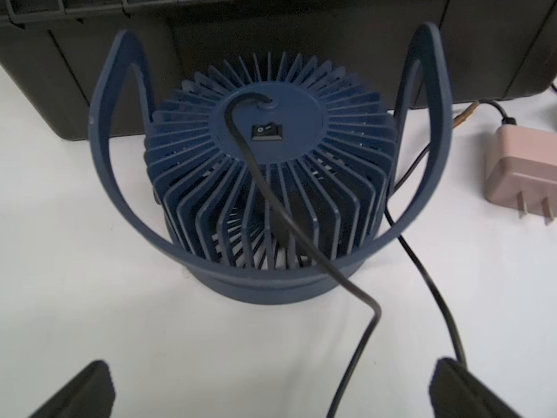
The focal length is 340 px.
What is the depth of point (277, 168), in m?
0.140
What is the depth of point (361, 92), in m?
0.165
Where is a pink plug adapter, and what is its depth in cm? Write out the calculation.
Pixel: (534, 178)
Edge pixels: (527, 211), (543, 130)
Span in the image = √((543 - 527)² + (211 - 130)²) = 83 px
Real span ≈ 4.6 cm
Depth = focal length × real span / span in the image = 340 × 4.6 / 83 = 18.8 cm
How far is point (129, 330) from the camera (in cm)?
16.8
